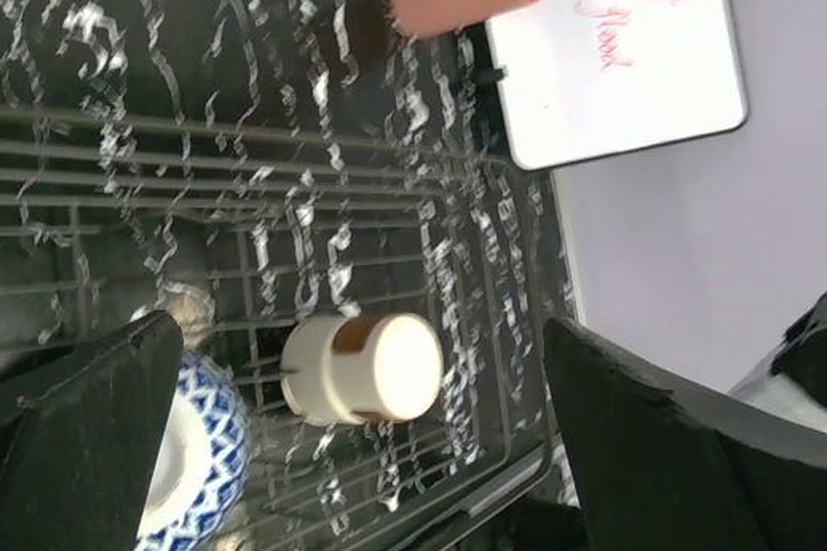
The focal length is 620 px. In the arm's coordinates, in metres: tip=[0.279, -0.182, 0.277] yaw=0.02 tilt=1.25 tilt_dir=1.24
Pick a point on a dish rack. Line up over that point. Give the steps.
Dish rack: at (80, 221)
Where the gripper would land: (11, 356)
Error right in the picture ≈ 0.026 m
Error up in the picture ≈ 0.081 m
Picture right, in the arm's axes = (cos(yaw), sin(yaw)) = (cos(0.02), sin(0.02)) = (1.000, 0.020)
Picture up, in the arm's axes = (-sin(yaw), cos(yaw)) = (-0.020, 1.000)
Move = error right × picture right + error up × picture up = 0.026 × (1.000, 0.020) + 0.081 × (-0.020, 1.000) = (0.024, 0.082) m
New position = tip + move = (0.279, -0.182) + (0.024, 0.082) = (0.303, -0.100) m
Distance to move = √(0.024² + 0.082²) = 0.085 m
Lined up to begin with (within 0.02 m)? 0.085 ≥ 0.02, so no
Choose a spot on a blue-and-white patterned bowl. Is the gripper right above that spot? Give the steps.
Blue-and-white patterned bowl: at (201, 468)
Where the gripper would land: (11, 356)
Error right in the picture ≈ 0.056 m
Error up in the picture ≈ -0.051 m
Picture right, in the arm's axes = (cos(yaw), sin(yaw)) = (cos(0.02), sin(0.02)) = (1.000, 0.020)
Picture up, in the arm's axes = (-sin(yaw), cos(yaw)) = (-0.020, 1.000)
Move = error right × picture right + error up × picture up = 0.056 × (1.000, 0.020) + (-0.051) × (-0.020, 1.000) = (0.057, -0.050) m
New position = tip + move = (0.279, -0.182) + (0.057, -0.050) = (0.336, -0.232) m
Distance to move = √(0.057² + (-0.050)²) = 0.076 m
Lined up (within 0.02 m)? 0.076 ≥ 0.02, so no
